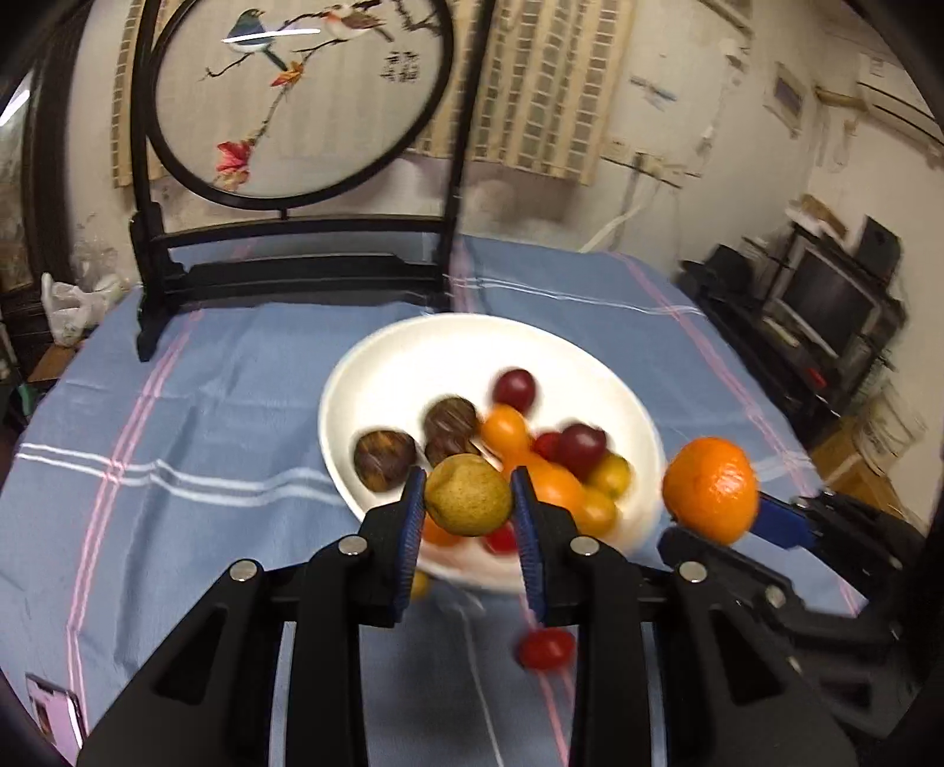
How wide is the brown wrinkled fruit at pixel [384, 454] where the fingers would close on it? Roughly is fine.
4 cm
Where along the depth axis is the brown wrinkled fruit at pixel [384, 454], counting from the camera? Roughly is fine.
21 cm
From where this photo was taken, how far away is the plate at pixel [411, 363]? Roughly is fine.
31 cm
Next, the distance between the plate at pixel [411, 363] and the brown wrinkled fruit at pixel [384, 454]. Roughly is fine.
11 cm
